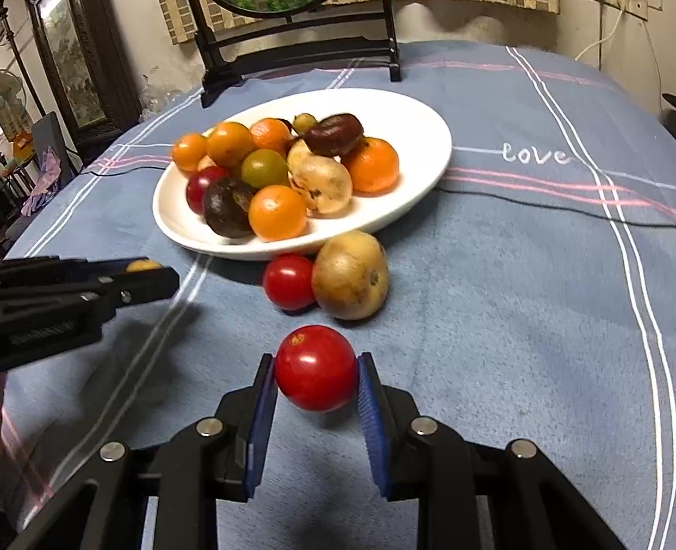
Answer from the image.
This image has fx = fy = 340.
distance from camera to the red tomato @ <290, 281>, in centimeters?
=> around 17.7 centimeters
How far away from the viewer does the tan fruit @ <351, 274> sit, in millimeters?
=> around 157 millimeters
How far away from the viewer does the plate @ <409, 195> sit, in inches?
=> around 7.5 inches
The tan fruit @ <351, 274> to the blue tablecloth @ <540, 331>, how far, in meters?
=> around 0.106 meters
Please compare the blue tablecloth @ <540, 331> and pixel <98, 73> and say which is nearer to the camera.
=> the blue tablecloth @ <540, 331>
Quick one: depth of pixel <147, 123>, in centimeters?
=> around 49.0 centimeters
